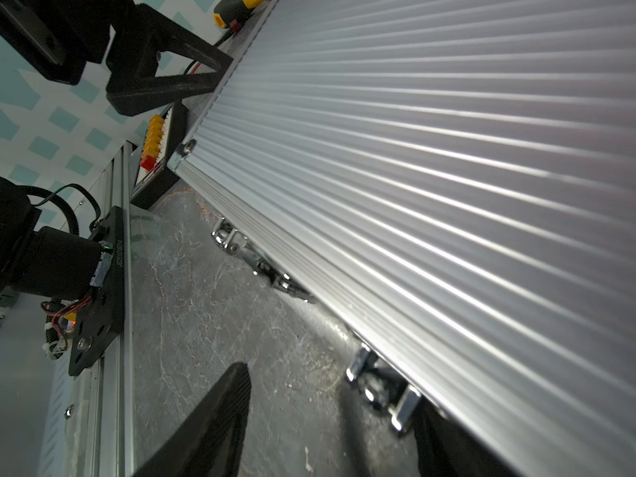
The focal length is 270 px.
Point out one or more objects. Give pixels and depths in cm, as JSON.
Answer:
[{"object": "chrome latch", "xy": [382, 392], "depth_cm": 10.5}]

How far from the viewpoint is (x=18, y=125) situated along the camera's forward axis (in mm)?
437

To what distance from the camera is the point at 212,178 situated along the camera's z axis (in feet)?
0.406

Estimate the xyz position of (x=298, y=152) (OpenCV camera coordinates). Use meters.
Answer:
(-0.007, -0.029, 0.096)

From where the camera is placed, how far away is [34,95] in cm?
42.6

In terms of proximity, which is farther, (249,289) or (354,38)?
(249,289)

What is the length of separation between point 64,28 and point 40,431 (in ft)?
1.077

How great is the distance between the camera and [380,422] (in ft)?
0.336

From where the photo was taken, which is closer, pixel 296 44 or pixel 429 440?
pixel 429 440

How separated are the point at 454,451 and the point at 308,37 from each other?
15.6cm

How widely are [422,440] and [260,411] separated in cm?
7.9

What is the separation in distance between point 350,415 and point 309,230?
77mm

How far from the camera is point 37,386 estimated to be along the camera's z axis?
0.309 metres

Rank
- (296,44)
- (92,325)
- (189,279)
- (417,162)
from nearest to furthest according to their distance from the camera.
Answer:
(417,162), (296,44), (189,279), (92,325)

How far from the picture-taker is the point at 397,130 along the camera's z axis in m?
0.077

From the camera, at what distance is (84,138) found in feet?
1.588

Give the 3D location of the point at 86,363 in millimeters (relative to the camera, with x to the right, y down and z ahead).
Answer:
(-213, 107, 255)

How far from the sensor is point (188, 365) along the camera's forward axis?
0.180m
